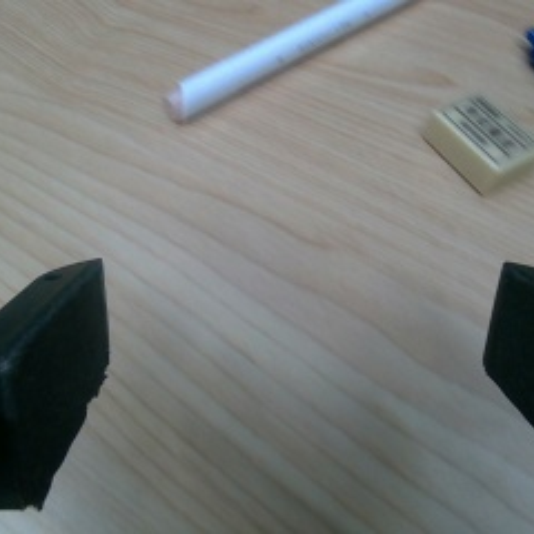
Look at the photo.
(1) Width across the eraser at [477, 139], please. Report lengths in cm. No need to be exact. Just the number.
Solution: 3
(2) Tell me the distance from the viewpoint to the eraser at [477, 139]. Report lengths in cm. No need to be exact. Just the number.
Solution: 16
